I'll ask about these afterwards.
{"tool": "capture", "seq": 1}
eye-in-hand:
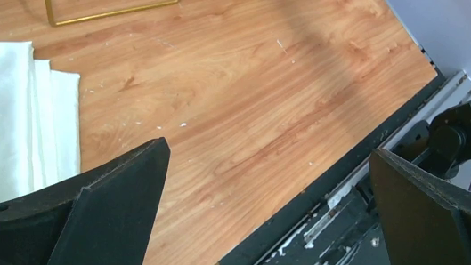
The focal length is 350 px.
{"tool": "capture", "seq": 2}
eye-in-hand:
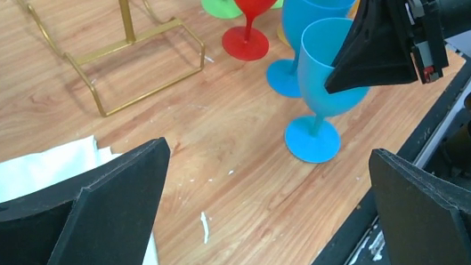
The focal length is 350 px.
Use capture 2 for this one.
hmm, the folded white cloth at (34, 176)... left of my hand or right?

I'd say left.

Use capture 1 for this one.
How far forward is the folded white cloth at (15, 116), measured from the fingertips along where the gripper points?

It's 3.6 in.

